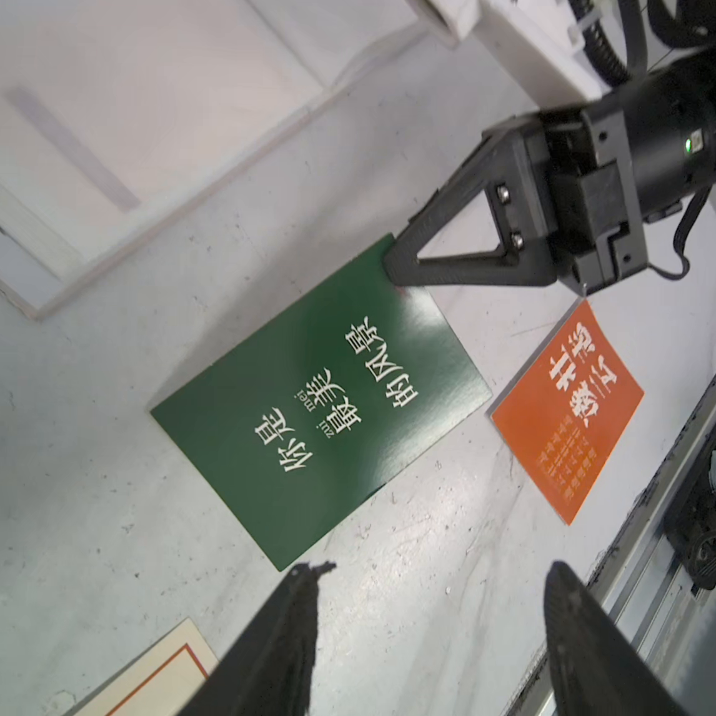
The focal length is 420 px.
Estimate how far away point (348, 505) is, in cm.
21.7
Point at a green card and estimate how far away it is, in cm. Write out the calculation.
Pixel: (303, 420)
Edges: (215, 490), (443, 317)
Apparent span = sqrt((443 - 215)**2 + (490 - 317)**2) = 286 px
Actual span ~ 13.7 cm
Distance from the camera = focal length * actual span / apparent span = 420 * 13.7 / 286 = 20.1 cm
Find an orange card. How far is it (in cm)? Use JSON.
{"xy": [561, 415], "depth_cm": 32.3}
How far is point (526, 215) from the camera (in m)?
0.18
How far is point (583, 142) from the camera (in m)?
0.16
